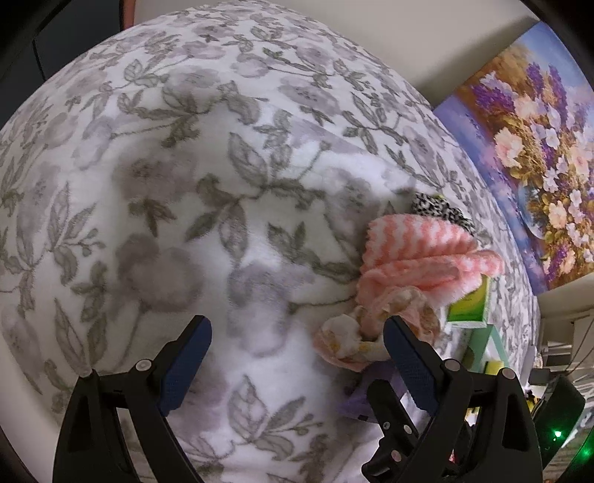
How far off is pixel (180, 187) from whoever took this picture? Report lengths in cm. From the look of it, pixel (180, 187) is 14.3 cm from the camera.
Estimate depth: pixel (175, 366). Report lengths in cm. The estimated depth of pixel (175, 366) from the camera is 7.3 cm.
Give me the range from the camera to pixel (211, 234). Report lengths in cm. Pixel (211, 234) has a depth from the camera of 14.5 cm.
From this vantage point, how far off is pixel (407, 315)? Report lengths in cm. From the lens, pixel (407, 315) is about 12.8 cm away.
